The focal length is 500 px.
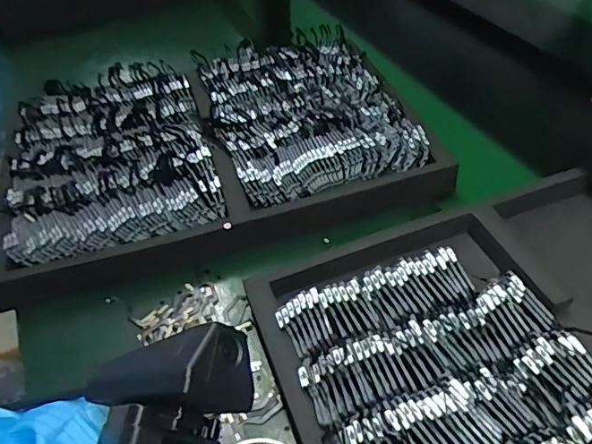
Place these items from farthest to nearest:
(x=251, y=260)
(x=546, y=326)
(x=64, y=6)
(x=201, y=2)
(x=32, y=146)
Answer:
1. (x=201, y=2)
2. (x=64, y=6)
3. (x=32, y=146)
4. (x=251, y=260)
5. (x=546, y=326)

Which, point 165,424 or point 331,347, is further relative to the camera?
point 331,347

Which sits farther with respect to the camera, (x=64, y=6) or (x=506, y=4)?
(x=506, y=4)

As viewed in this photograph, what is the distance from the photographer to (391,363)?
0.34 meters

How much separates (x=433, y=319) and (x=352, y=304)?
0.195 feet

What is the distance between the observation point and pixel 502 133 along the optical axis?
129.5cm

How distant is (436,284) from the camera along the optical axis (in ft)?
1.26

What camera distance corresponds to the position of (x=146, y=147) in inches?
20.92

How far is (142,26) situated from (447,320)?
0.67 meters

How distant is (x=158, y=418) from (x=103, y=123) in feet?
1.45

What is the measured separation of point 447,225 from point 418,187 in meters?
0.06

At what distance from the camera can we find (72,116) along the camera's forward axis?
56.6cm

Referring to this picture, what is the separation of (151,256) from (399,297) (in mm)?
216

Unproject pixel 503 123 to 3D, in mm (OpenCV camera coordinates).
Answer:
(536, -253, 1277)

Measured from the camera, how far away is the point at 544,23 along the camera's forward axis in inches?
42.63

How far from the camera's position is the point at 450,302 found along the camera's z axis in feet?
1.23

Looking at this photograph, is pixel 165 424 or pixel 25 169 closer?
pixel 165 424

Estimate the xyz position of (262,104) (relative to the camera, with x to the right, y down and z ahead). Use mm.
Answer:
(-37, -134, 573)

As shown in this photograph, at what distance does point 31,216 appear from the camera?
46.8 cm

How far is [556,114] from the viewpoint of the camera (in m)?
1.23

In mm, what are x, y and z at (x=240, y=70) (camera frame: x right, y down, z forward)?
(-69, -188, 626)

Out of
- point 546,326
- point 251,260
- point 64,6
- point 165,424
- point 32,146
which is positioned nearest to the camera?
point 165,424

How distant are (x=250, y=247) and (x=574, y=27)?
0.96 meters
